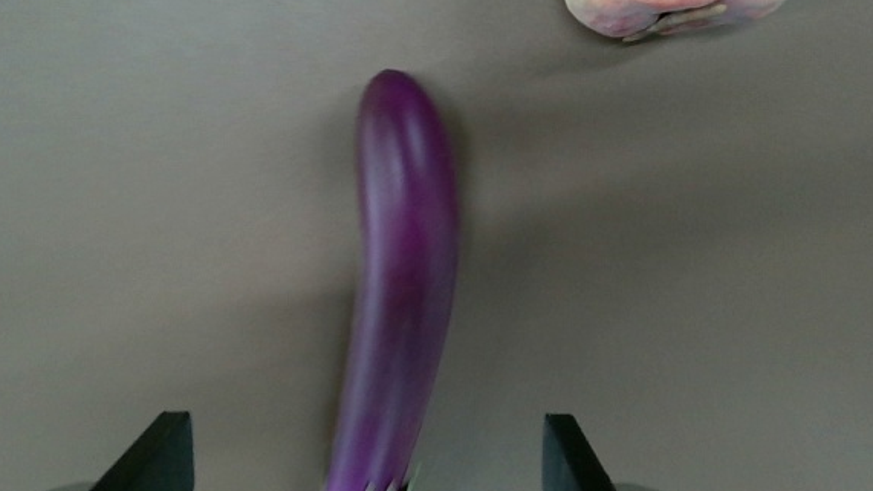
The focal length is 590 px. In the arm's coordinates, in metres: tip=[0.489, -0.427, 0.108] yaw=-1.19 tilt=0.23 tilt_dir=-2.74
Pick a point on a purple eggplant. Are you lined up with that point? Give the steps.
Purple eggplant: at (399, 303)
Where the gripper would land: (379, 296)
Gap right in the picture ≈ 0.007 m
Gap up in the picture ≈ -0.003 m
Picture right, in the arm's axes = (cos(yaw), sin(yaw)) = (cos(-1.19), sin(-1.19)) = (0.372, -0.928)
Picture up, in the arm's axes = (-sin(yaw), cos(yaw)) = (0.928, 0.372)
Move = gap right · picture right + gap up · picture up = 0.007 · (0.372, -0.928) + (-0.003) · (0.928, 0.372) = (0.000, -0.008) m
Goal = tip + move = (0.489, -0.427) + (0.000, -0.008) = (0.489, -0.435) m
Distance to move = √(0.000² + (-0.008)²) = 0.008 m
Lined up (within 0.02 m)? 0.008 < 0.02, so yes
